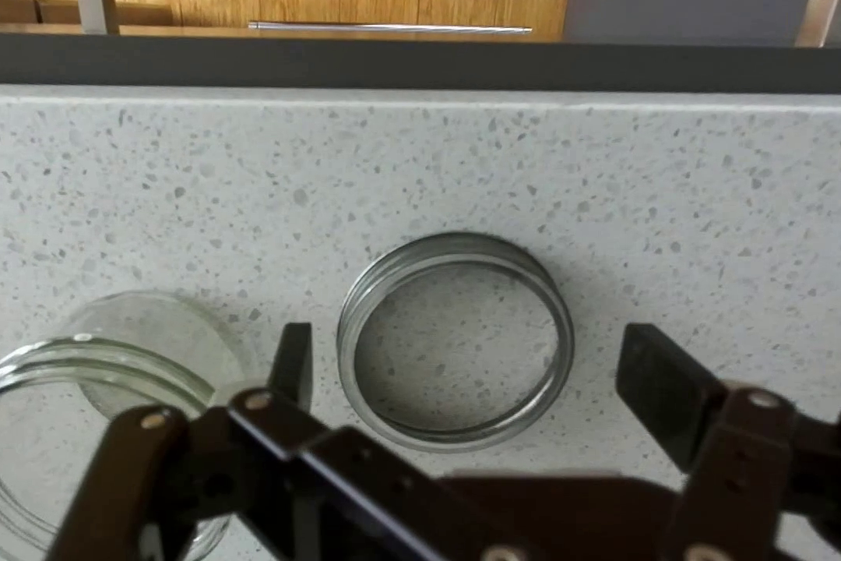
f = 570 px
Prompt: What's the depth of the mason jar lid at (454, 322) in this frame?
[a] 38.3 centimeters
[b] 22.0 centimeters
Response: b

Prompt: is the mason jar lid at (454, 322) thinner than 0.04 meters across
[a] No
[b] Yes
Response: a

